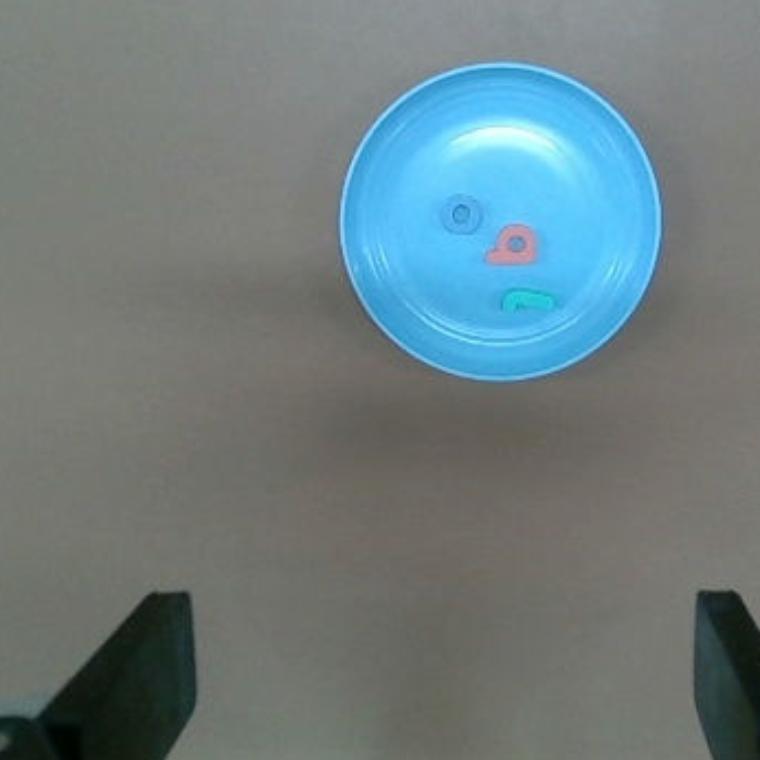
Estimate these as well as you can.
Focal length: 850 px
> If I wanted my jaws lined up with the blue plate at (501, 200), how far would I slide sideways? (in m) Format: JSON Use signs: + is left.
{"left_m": -0.010}
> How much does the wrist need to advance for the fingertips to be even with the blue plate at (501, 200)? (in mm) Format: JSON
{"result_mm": 386}
